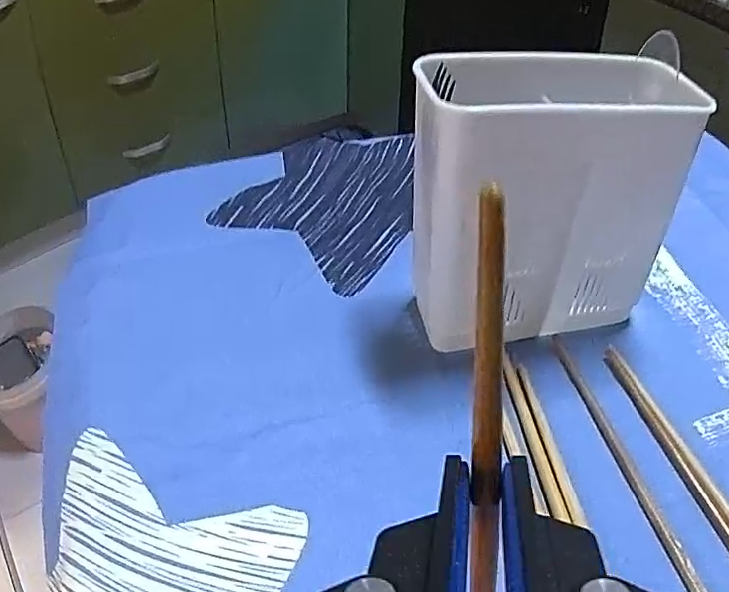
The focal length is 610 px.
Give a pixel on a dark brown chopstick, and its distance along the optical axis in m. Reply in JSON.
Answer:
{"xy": [488, 392], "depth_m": 0.128}

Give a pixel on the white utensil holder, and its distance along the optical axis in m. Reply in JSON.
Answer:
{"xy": [558, 203], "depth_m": 0.282}

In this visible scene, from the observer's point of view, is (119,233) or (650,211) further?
(119,233)

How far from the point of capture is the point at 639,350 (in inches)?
13.69

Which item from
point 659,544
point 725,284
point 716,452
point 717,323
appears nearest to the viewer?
point 659,544

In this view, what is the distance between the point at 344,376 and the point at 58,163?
4.738ft

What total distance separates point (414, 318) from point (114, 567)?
22.5 cm

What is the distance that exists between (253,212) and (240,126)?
1.366 m

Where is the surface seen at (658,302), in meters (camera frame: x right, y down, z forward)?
(0.196, 0.003, 0.378)

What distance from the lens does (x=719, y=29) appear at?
74.5cm

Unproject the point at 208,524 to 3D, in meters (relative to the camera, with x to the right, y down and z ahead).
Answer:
(-0.080, 0.109, 0.280)

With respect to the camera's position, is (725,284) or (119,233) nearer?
(725,284)

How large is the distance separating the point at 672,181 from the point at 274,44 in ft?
5.019

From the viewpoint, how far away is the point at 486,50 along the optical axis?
1237mm

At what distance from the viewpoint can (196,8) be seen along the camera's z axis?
1409 millimetres

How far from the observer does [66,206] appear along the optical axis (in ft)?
5.112

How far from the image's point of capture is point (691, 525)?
0.856 ft

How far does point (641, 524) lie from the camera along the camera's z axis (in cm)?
26.5

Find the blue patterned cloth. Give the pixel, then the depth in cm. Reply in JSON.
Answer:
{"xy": [250, 322], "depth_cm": 37.7}

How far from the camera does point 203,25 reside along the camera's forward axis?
4.764ft
